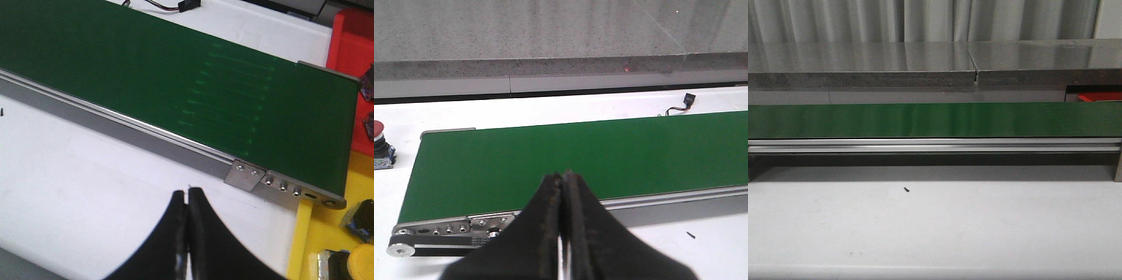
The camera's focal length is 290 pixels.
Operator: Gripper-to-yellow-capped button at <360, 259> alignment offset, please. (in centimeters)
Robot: 14.5 cm to the right and 11.6 cm down.
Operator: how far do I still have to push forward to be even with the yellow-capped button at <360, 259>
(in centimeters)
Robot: 9.6 cm.
